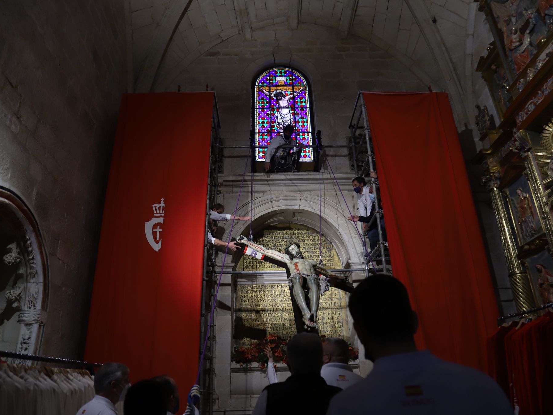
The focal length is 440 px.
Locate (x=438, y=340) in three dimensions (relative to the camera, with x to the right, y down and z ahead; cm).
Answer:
(203, 166, 557)

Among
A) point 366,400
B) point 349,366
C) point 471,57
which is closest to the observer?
point 366,400

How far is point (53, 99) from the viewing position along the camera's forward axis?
17.1 ft

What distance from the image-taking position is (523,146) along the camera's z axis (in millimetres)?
6300

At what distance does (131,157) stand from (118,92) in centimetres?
172

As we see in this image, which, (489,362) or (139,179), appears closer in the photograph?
(489,362)

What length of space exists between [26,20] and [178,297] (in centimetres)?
361

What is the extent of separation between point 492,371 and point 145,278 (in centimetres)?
441

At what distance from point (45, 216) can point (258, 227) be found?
158 inches

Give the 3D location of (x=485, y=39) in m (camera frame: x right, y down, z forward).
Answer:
(3.84, -3.09, 8.21)

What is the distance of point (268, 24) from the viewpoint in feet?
32.1

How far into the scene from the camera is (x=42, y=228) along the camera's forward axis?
491cm

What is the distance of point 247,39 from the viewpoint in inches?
382

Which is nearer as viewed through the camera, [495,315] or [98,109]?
[495,315]

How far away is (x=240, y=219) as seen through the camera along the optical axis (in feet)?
25.3

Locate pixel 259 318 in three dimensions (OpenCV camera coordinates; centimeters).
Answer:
(-29, 191, 763)

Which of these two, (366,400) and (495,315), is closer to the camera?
(366,400)

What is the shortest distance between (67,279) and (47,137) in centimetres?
176

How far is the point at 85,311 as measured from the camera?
6.03 meters

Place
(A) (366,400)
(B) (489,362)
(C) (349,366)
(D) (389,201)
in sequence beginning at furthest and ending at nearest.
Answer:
(D) (389,201), (B) (489,362), (C) (349,366), (A) (366,400)

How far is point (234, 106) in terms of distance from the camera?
8.95 m

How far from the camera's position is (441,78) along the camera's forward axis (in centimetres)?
902

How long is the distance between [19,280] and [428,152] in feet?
19.2
